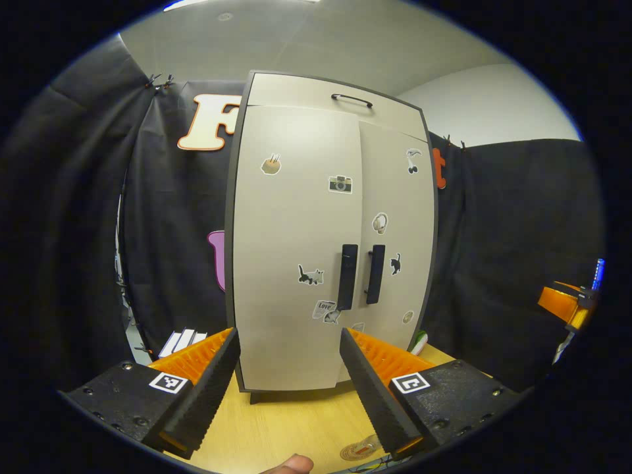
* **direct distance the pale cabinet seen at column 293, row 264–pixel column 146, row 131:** 773mm
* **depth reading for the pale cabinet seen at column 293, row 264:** 413mm
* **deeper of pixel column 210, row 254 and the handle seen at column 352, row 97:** pixel column 210, row 254
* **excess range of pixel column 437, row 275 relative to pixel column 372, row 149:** 726mm
